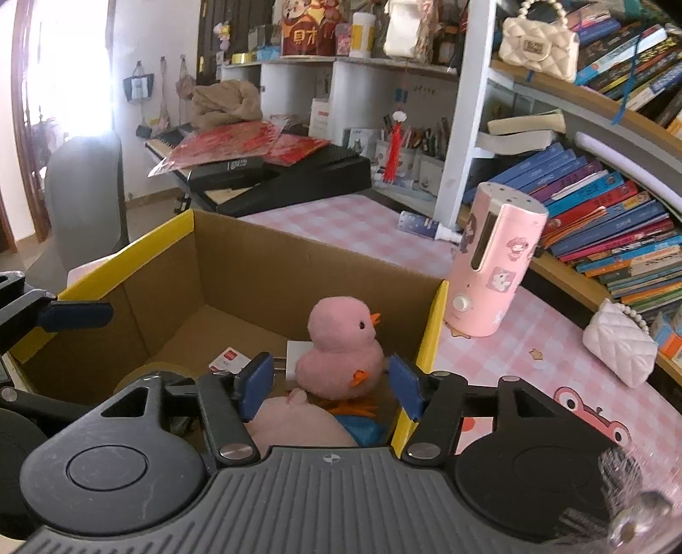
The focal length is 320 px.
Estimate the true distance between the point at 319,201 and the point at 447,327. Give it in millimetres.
366

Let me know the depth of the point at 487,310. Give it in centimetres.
31

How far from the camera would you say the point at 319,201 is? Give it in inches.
24

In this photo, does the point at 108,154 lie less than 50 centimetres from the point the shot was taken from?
No.

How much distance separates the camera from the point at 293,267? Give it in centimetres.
26

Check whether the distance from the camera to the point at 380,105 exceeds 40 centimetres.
Yes.

